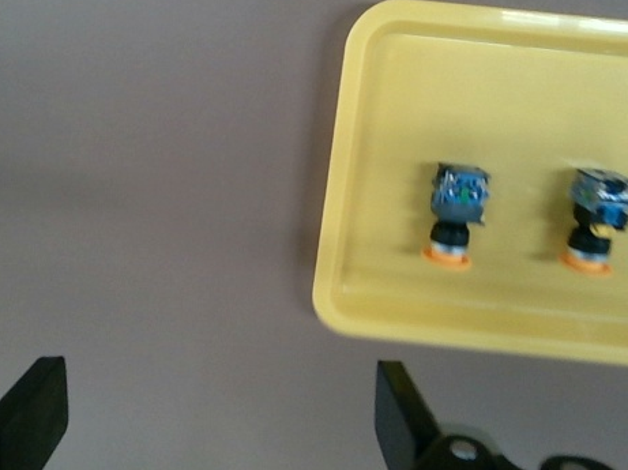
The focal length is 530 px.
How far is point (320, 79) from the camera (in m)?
0.40
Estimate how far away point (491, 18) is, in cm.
35.7
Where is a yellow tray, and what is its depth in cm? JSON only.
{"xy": [522, 96], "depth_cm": 39.6}
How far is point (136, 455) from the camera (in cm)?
52.4
